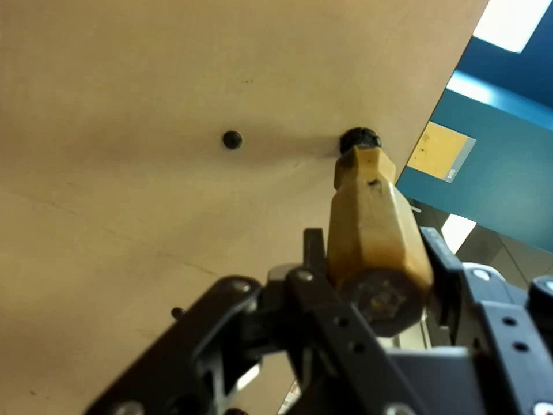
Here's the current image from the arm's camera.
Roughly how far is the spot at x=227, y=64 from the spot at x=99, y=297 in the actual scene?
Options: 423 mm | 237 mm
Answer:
237 mm
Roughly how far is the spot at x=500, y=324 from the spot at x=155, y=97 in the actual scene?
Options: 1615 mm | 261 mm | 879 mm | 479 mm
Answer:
261 mm
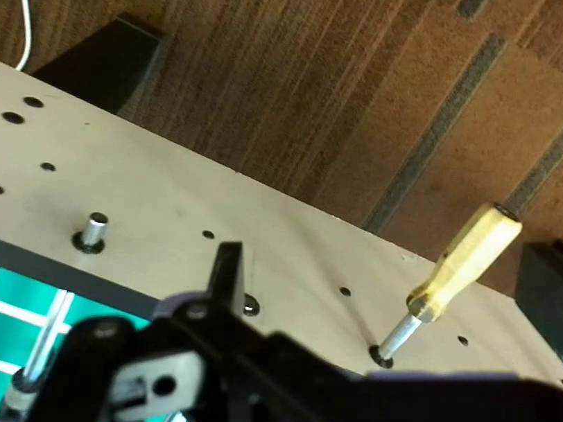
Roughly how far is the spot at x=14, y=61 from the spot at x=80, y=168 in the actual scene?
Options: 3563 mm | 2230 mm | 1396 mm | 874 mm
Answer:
874 mm
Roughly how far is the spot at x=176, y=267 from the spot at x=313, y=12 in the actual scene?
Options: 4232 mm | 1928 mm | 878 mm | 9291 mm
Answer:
878 mm
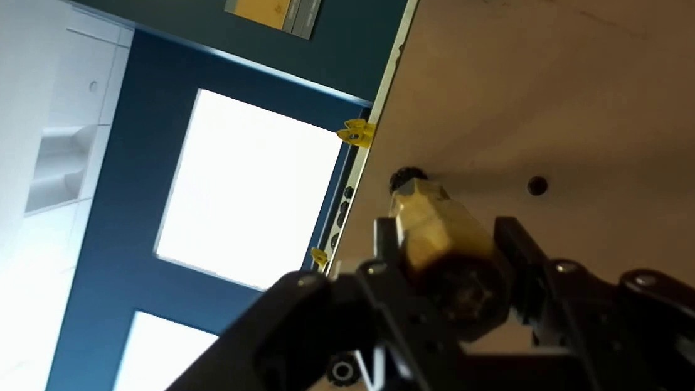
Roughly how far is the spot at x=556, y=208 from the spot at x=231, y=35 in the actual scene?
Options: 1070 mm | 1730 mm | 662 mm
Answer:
1730 mm
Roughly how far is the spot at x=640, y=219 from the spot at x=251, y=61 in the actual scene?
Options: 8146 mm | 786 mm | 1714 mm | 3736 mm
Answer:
1714 mm
